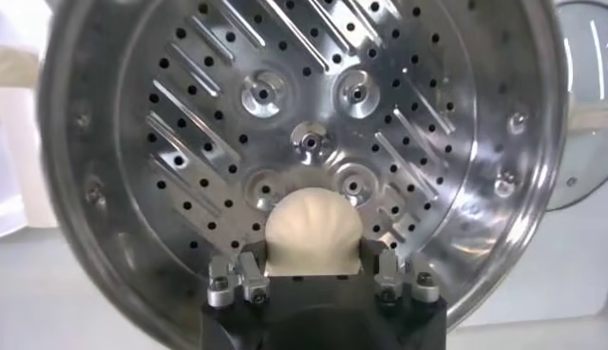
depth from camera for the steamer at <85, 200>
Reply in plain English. I'd estimate 17cm.
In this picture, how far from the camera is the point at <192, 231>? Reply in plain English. Somewhere near 25cm.
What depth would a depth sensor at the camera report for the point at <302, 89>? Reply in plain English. Maybe 23cm.
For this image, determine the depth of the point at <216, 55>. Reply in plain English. About 22cm.
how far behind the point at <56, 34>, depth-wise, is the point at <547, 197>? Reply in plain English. I'd say 6cm.
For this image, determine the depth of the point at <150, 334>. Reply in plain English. Approximately 19cm.
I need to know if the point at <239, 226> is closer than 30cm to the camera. Yes
